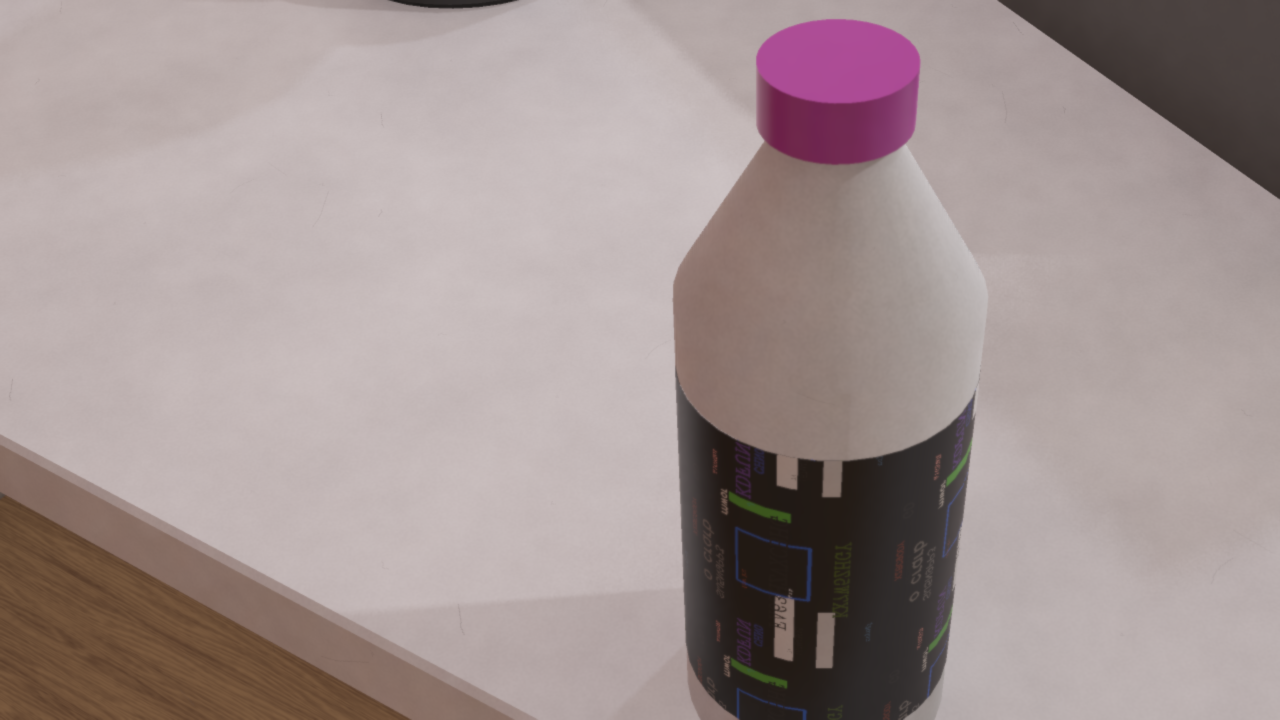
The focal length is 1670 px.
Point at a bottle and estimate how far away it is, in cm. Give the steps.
Position in the image: (825, 399)
Edge pixels: (675, 369), (979, 369)
Size in the image = 979 - 675 = 304 px
Real size ~ 6.1 cm
Distance from the camera = focal length * real size / size in the image = 1670 * 6.1 / 304 = 33.5 cm
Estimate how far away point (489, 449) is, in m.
0.488
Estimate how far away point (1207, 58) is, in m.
0.574
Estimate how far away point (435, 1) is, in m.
0.685
